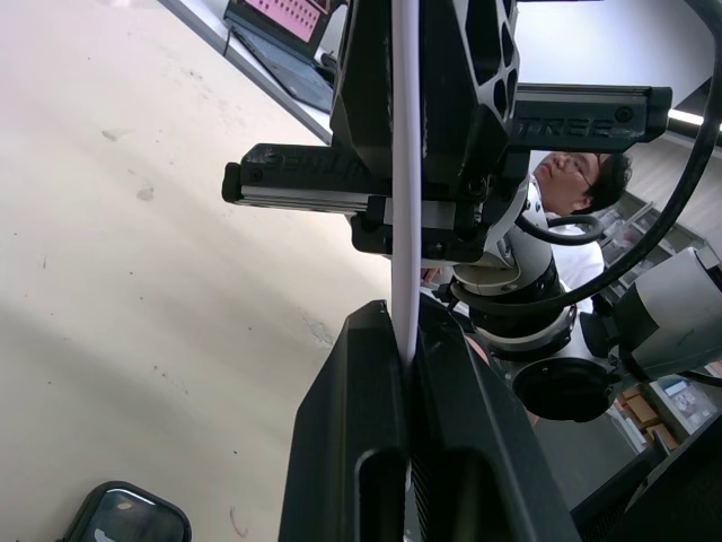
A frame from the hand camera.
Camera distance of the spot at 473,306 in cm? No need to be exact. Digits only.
27
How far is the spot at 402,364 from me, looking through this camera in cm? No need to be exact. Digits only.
7
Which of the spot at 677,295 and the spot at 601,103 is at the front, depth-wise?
spot at 601,103
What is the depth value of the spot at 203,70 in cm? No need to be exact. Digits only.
44
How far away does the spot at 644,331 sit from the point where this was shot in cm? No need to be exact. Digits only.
26
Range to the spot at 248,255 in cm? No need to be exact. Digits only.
27
